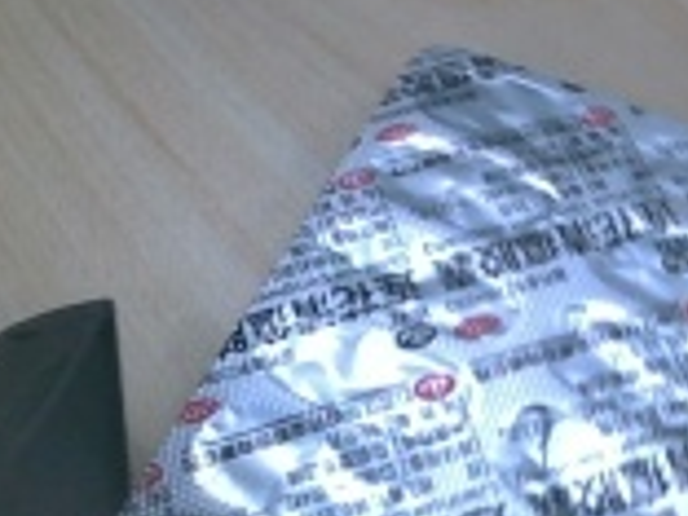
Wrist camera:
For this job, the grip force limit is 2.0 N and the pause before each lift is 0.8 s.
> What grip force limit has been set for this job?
2.0 N
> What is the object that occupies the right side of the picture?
A silver foil blister pack.
> delta depth the surface at (496,24) vs the silver foil blister pack at (482,434), in meters? Answer in a sentence.
Seen from the camera, the surface at (496,24) lies further off than the silver foil blister pack at (482,434) by about 0.044 metres.
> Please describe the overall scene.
A shiny, silver foil pack printed with dark characters and red oval marks lies on a light wood-grain surface. A dark, smooth object, which may be part of the gripper, enters from the lower left edge. The image is somewhat blurry, and the foil reflects bright light.
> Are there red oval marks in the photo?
Yes, there are several.
